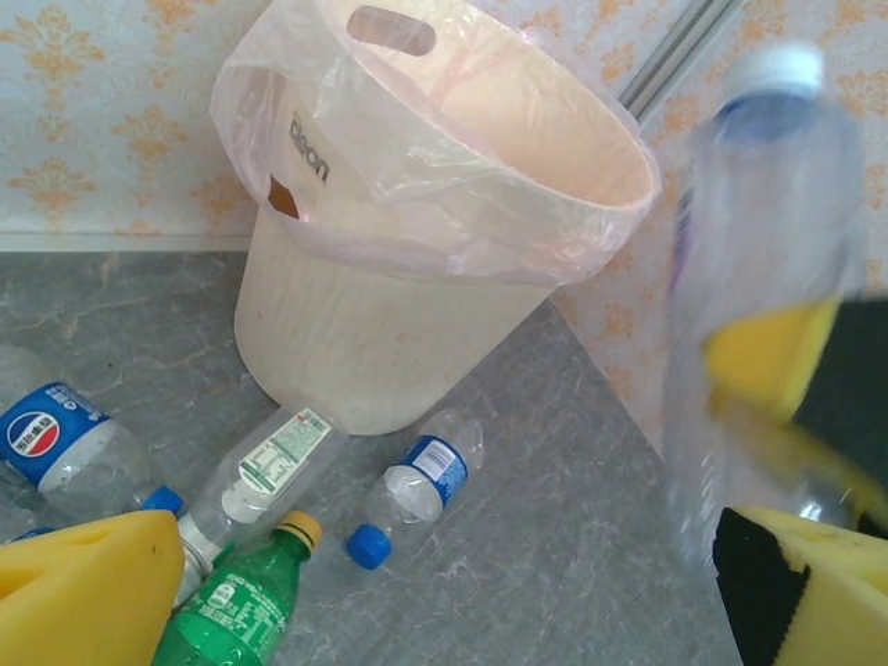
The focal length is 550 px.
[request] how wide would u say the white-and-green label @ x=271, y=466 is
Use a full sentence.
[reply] The width across the white-and-green label @ x=271, y=466 works out to 3.1 centimetres.
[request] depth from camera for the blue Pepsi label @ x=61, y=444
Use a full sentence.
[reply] The camera sees the blue Pepsi label @ x=61, y=444 at a depth of 32.7 centimetres.
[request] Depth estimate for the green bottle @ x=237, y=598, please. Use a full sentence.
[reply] The picture puts the green bottle @ x=237, y=598 at a depth of 31.6 centimetres.
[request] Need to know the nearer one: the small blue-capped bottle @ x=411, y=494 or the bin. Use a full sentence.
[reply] The nearer to the camera, of the small blue-capped bottle @ x=411, y=494 and the bin, is the bin.
